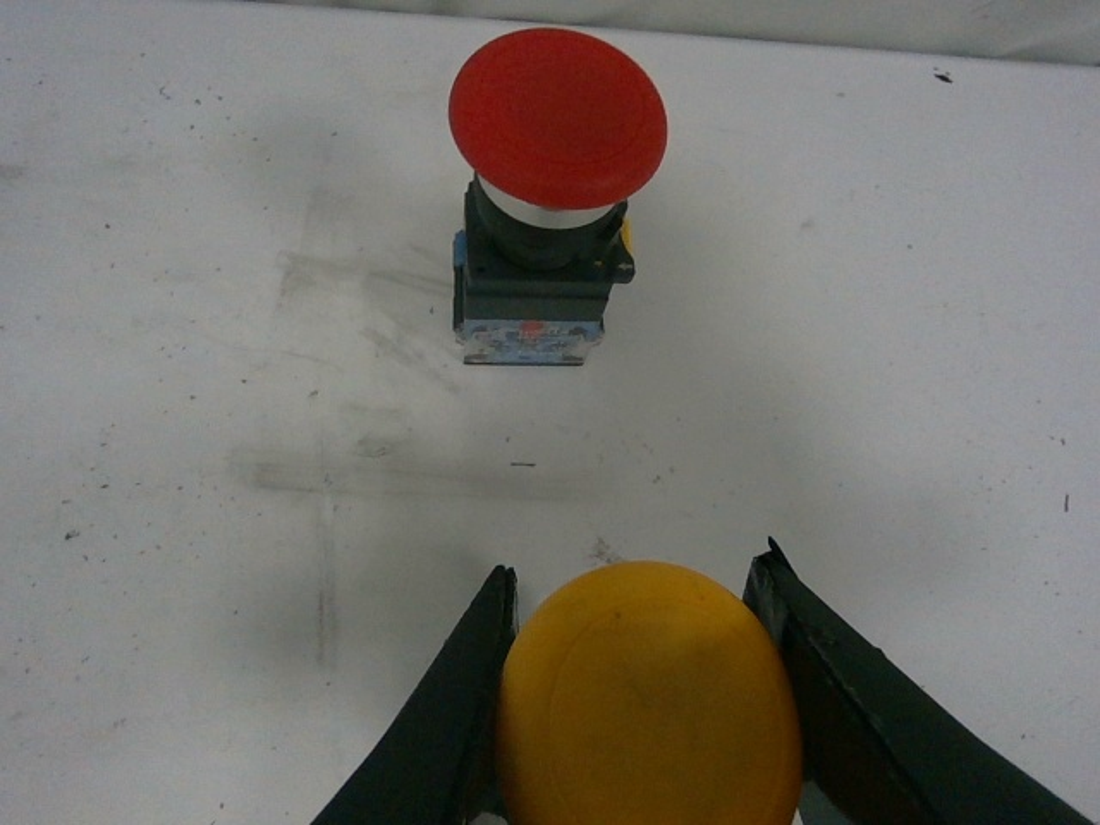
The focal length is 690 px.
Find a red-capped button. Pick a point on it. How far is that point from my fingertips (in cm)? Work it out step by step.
Where the fingertips would meet: at (604, 574), depth ≈ 10.0 cm
Red-capped button: at (559, 121), depth ≈ 11.7 cm
Ahead = object depth − fingertip depth = 11.7 − 10.0 = 1.7 cm
Right of the fingertips ≈ -0.6 cm
Down from the fingertips ≈ -7.4 cm
Distance = √(ahead² + right² + down²) = √(1.7² + (-0.6)² + (-7.4)²) = 7.6 cm
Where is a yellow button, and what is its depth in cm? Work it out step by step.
Location: (647, 708)
Edge pixels: (501, 693), (789, 693)
Span in pixels = 789 − 501 = 288 px
Real span ≈ 3.4 cm
Distance = focal length × real span / span in pixels = 690 × 3.4 / 288 = 8.1 cm
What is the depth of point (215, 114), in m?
0.20
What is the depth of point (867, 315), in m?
0.20
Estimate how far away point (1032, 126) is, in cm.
24.1
